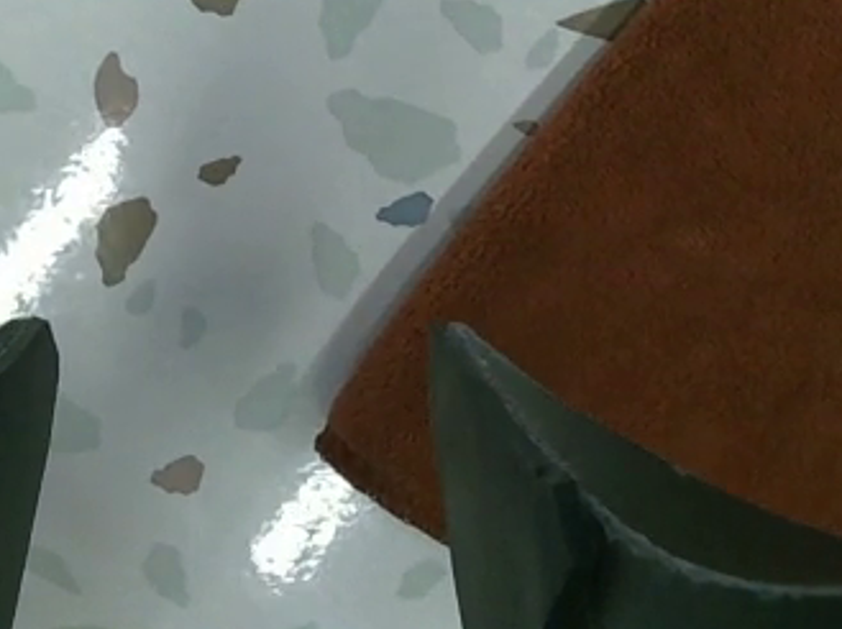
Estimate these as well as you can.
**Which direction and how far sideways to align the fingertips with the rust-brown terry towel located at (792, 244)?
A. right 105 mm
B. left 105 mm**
A

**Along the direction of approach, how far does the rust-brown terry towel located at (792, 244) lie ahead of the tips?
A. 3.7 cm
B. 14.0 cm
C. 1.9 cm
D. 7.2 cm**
A

